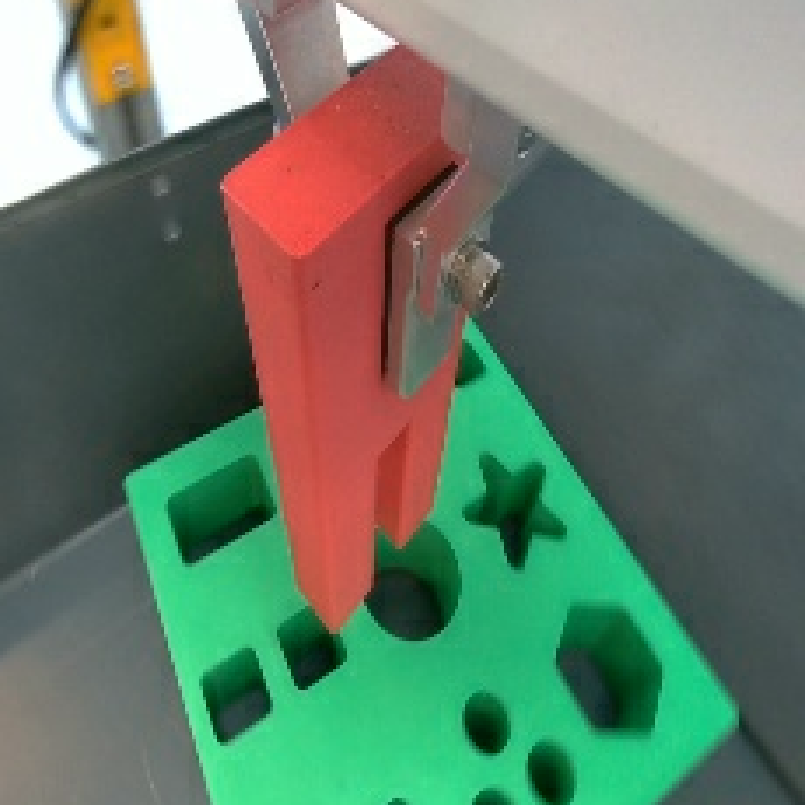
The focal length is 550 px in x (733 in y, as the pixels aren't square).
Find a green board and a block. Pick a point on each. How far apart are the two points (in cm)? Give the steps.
Green board: pixel (540, 698), depth ~ 25.7 cm
Block: pixel (313, 215), depth ~ 11.1 cm
Gap in the image plane ~ 16.3 cm
Depth gap = 25.7 - 11.1 = 14.6 cm
Straight-line distance = sqrt(gap in the image plane**2 + depth gap**2) = sqrt(16.3**2 + 14.6**2) = 21.9 cm
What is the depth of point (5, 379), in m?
0.279
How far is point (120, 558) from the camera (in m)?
0.332
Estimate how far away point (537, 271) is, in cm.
38.0
